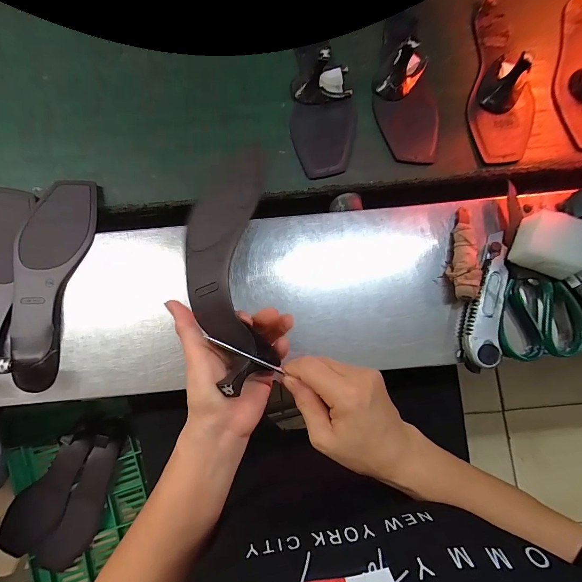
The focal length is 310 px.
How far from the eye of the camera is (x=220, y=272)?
257mm

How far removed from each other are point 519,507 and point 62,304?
0.504 metres

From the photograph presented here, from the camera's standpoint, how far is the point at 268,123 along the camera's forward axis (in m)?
0.442

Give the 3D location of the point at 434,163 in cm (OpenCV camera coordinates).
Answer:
(18.6, -16.5, 44.6)

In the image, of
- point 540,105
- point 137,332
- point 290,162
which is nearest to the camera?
point 137,332

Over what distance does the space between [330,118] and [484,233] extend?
248 millimetres

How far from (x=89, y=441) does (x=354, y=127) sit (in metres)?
0.646

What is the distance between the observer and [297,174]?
1.414 ft

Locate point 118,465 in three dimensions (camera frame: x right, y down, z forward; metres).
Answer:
(-0.309, 0.313, 0.510)

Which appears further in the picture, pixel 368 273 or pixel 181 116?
pixel 181 116

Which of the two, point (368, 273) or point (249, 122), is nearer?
point (368, 273)

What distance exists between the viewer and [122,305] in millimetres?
361

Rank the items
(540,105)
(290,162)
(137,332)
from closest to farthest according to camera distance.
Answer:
(137,332), (290,162), (540,105)

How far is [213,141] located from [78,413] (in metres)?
0.497

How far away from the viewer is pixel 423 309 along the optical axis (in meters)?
0.387

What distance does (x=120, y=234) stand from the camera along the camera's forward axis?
0.378 m

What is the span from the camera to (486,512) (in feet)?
0.829

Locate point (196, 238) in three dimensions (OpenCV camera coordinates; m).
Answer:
(-0.089, -0.047, 0.289)

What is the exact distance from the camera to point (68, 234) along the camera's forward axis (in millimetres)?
368

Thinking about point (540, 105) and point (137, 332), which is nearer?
point (137, 332)

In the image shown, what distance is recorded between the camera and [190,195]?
412mm

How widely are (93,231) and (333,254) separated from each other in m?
0.296

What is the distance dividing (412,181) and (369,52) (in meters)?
0.199
